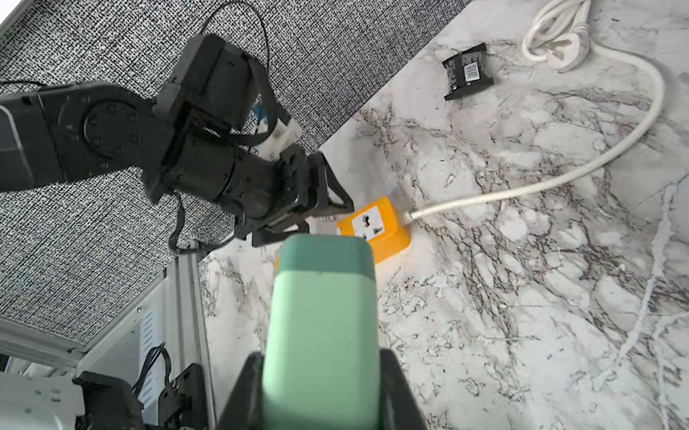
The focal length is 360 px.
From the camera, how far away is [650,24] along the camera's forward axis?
1.203ft

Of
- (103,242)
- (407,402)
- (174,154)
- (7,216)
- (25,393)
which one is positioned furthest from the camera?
(103,242)

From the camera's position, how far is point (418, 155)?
0.453 metres

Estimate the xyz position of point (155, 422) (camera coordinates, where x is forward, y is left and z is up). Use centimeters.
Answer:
(47.9, 24.5, -24.5)

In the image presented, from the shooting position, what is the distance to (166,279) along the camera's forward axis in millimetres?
646

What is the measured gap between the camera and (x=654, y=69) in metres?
0.328

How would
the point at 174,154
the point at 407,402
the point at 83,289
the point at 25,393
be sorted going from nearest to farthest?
the point at 407,402
the point at 174,154
the point at 25,393
the point at 83,289

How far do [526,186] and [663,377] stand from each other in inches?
6.29

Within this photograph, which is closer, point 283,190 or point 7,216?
point 283,190

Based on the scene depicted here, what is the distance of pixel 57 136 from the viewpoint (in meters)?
0.209

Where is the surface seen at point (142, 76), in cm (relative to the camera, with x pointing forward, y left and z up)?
(47.2, 28.5, 18.2)

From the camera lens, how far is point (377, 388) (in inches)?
3.23

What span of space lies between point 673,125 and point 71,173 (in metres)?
0.462

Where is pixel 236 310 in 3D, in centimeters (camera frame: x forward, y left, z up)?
(50.4, 15.1, -11.9)

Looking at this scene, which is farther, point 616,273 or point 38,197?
point 38,197

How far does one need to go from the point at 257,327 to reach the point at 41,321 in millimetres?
469

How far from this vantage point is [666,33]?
0.354 meters

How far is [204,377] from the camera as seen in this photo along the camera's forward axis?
1.560ft

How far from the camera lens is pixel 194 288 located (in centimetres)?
58.6

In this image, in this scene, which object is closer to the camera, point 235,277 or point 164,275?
point 235,277

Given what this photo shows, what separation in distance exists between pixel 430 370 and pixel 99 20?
526mm

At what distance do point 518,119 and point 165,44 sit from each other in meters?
0.454

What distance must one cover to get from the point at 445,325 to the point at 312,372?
0.285m
